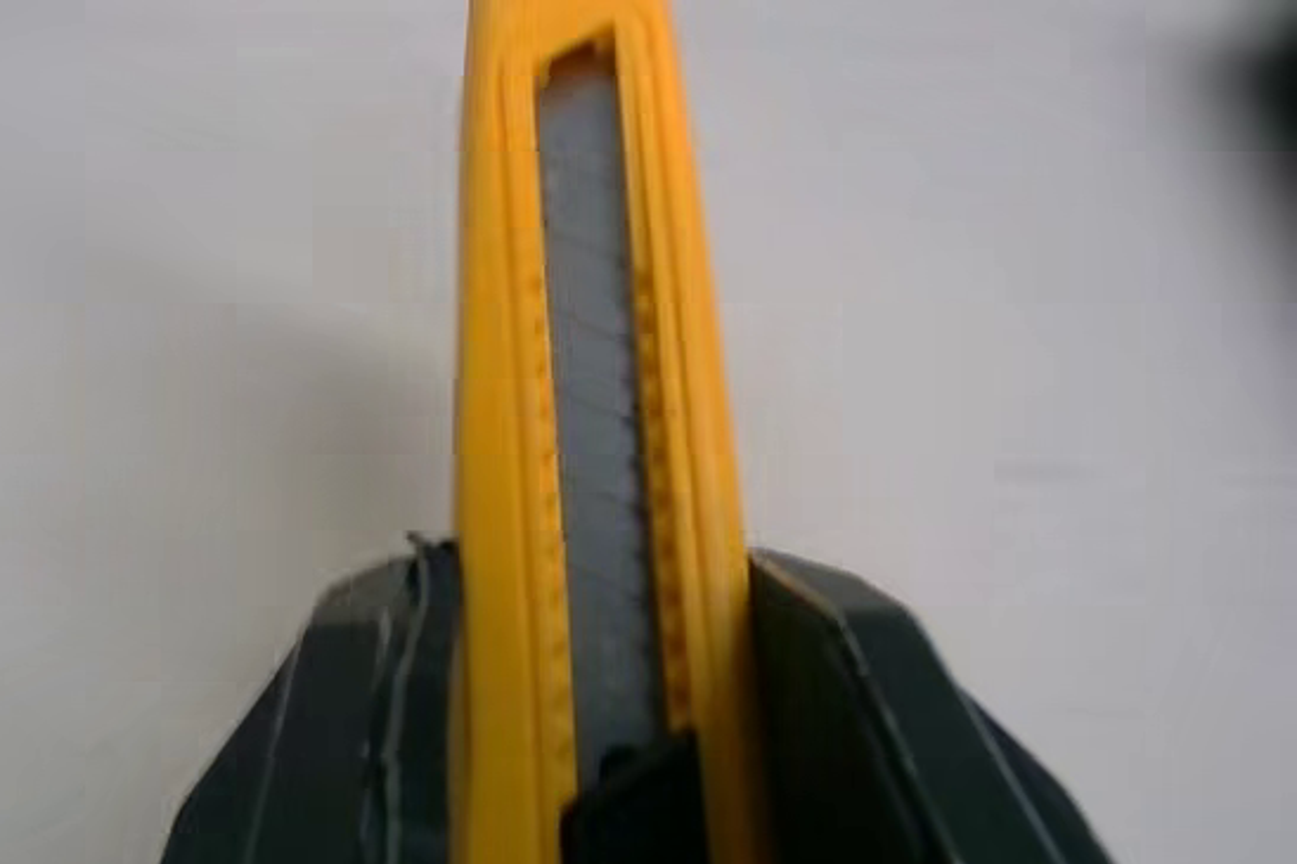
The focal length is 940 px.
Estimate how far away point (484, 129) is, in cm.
11.0
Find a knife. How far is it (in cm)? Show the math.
Location: (597, 356)
Edge pixels: (465, 574), (747, 562)
Span in pixels = sqrt((747 - 465)^2 + (574 - 562)^2) = 282 px
Real span ≈ 2.7 cm
Distance from the camera = focal length * real span / span in pixels = 940 * 2.7 / 282 = 9.0 cm
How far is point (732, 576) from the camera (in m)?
0.087
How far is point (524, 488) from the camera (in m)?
0.092
